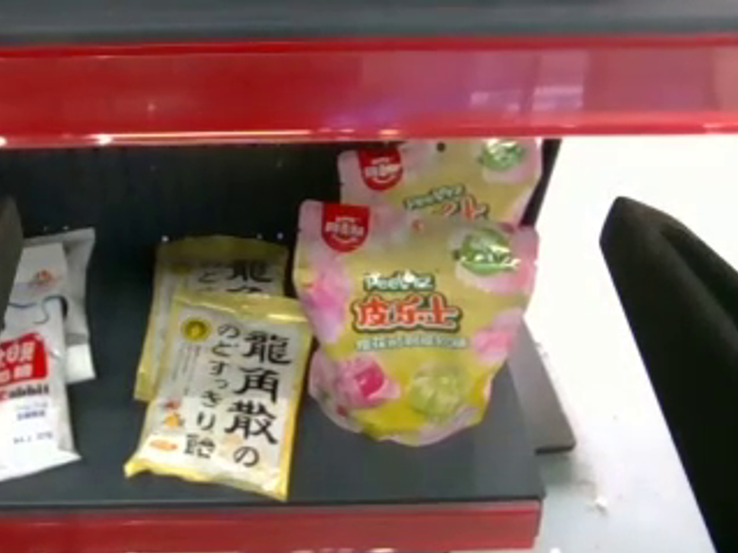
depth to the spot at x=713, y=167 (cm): 178.8
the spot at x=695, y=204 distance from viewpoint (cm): 171.0
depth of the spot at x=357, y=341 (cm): 59.7
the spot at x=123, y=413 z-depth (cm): 64.1
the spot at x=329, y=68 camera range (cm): 30.0
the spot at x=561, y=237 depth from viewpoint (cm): 158.3
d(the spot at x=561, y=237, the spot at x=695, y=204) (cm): 33.3
